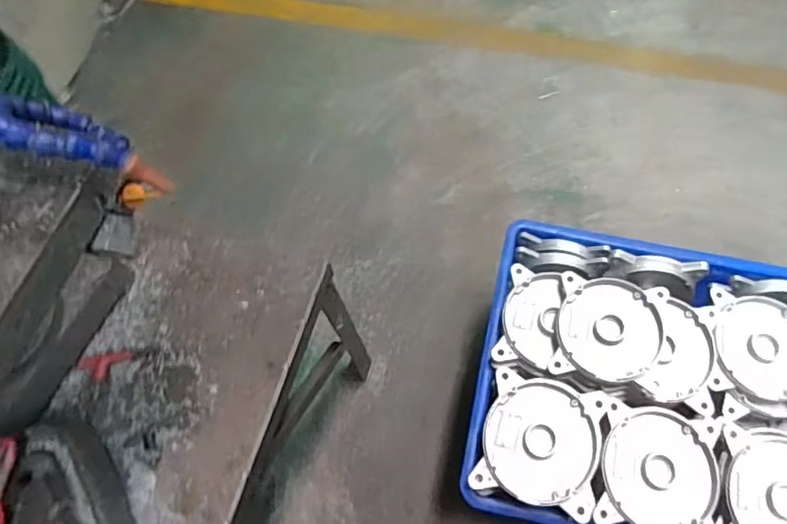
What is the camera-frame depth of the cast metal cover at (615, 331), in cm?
77.1
